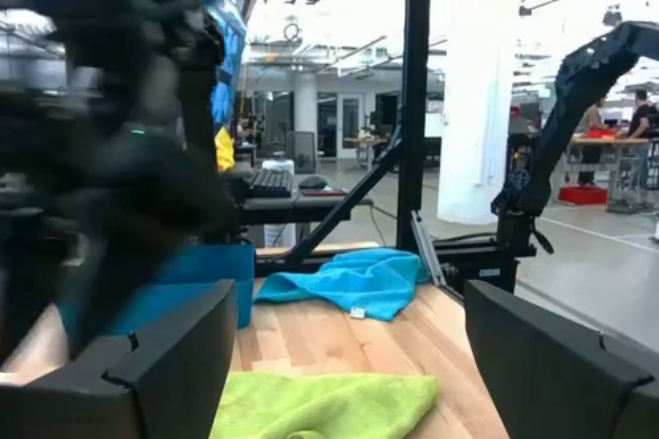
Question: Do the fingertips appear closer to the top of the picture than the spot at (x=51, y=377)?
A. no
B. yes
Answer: B.

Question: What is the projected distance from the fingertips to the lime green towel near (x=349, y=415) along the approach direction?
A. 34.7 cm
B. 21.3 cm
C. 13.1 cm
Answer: B.

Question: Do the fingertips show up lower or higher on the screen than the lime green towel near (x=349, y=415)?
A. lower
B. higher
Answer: B.

